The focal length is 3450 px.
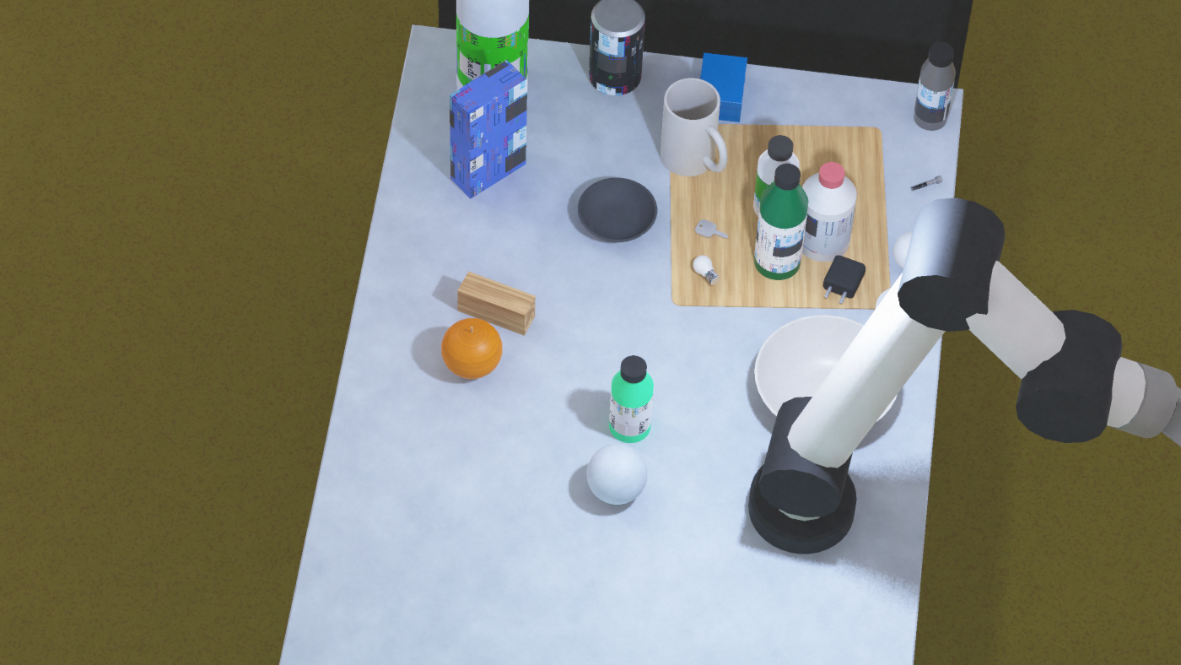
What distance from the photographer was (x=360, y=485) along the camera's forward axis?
13.009 feet

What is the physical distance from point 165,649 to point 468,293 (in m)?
0.806

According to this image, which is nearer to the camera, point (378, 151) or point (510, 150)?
point (510, 150)

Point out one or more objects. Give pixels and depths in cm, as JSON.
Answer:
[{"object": "block", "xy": [496, 303], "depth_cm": 406.5}, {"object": "can", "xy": [616, 46], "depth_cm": 421.9}]

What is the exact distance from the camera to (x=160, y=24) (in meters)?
5.192

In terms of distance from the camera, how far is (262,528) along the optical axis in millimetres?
4689

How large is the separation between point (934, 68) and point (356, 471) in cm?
86.9

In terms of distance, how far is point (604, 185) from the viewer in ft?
13.773

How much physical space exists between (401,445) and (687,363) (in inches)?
14.01

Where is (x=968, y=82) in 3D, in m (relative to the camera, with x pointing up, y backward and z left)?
(0.375, -5.169, -0.567)

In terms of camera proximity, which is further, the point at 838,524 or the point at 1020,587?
the point at 1020,587

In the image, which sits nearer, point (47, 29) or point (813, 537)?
point (813, 537)

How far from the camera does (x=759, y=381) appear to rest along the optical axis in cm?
400.8

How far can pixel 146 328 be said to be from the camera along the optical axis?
4.873 meters

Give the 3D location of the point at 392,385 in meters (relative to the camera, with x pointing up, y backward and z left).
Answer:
(-0.062, -4.046, 0.232)

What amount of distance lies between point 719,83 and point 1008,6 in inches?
43.78

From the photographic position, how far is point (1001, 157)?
508.9cm

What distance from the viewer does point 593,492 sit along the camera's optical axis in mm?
3936
